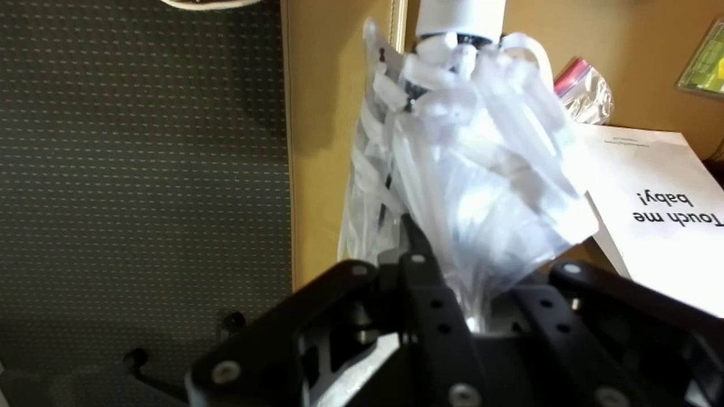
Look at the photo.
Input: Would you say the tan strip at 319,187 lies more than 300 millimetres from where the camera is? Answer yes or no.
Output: yes
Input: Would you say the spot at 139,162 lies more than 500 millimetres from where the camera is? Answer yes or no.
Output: yes
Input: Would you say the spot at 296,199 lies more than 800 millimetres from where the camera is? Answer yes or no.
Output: no
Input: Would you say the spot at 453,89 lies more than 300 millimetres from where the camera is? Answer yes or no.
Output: no
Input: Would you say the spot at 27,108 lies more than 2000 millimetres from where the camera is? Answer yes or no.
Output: no
